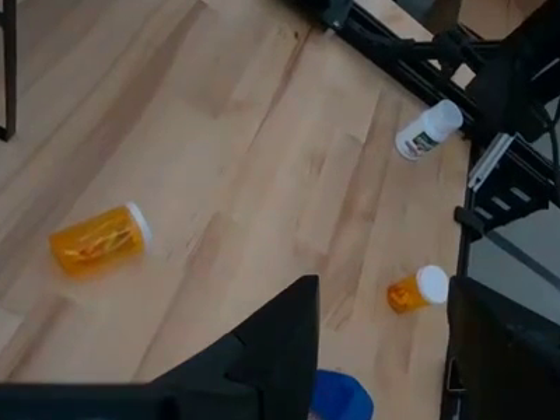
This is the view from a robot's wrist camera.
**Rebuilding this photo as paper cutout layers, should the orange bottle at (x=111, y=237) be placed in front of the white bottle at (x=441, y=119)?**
yes

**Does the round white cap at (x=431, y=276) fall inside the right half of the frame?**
yes

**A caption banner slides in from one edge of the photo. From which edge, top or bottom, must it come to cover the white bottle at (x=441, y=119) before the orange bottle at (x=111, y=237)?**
top

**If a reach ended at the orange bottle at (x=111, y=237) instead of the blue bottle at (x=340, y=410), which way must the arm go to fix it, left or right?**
right

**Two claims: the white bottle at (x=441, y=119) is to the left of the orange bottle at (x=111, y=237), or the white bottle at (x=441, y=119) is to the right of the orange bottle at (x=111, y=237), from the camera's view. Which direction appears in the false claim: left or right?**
left

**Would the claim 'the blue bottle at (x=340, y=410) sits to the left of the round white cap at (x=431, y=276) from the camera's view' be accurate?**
yes

